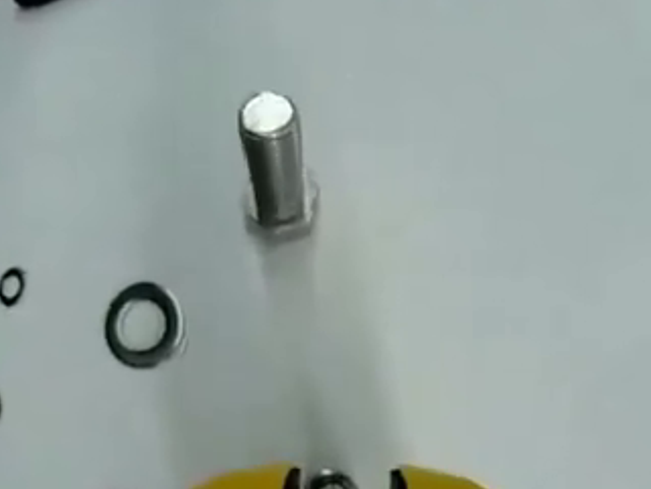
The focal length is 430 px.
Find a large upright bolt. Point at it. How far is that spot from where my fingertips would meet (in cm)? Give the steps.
Where the fingertips would meet: pixel (336, 481), depth ≈ 12.5 cm
Large upright bolt: pixel (272, 159), depth ≈ 12.6 cm
Ahead = object depth - fingertip depth = 12.6 - 12.5 = 0.1 cm
Right of the fingertips ≈ -2.0 cm
Down from the fingertips ≈ -10.0 cm
Straight-line distance = sqrt(ahead^2 + right^2 + down^2) = sqrt(0.1^2 + (-2.0)^2 + (-10.0)^2) = 10.2 cm
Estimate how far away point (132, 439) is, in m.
0.152
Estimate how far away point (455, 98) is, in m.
0.201
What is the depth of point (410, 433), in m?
0.156
